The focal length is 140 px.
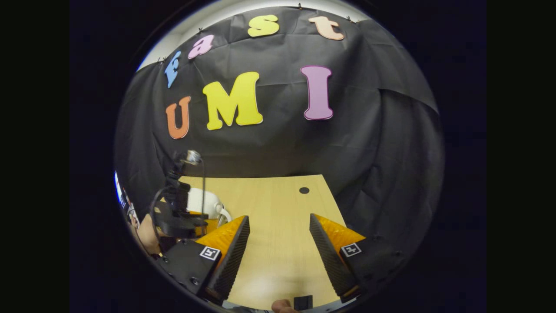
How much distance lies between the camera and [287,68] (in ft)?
1.701

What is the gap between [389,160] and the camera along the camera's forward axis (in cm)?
70.5

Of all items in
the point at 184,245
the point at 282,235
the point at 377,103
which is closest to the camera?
the point at 184,245

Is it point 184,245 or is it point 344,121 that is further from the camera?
point 344,121

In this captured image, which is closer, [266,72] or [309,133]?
[266,72]

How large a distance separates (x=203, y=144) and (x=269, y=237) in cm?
67.3

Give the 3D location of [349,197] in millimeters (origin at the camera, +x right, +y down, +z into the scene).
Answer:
(575, 245, 983)

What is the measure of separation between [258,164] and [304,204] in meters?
0.367

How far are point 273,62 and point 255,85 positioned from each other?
0.167 m

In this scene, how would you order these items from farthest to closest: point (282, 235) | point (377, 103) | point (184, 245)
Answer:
point (377, 103) → point (282, 235) → point (184, 245)

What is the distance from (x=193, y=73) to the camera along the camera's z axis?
0.533 meters

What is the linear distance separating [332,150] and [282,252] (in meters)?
0.649

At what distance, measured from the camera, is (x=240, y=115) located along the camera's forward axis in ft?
2.142

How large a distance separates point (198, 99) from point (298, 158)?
698 millimetres

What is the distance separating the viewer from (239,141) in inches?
28.82

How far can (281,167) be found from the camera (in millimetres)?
826

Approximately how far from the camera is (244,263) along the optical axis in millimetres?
375

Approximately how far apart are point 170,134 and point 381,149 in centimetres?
140.3

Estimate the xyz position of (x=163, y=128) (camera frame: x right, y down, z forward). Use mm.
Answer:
(-756, -320, 704)

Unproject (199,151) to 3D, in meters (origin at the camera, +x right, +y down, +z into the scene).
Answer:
(-0.470, -0.125, 0.784)

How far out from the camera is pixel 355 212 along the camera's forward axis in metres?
1.057

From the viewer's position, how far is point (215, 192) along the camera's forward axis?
750 millimetres
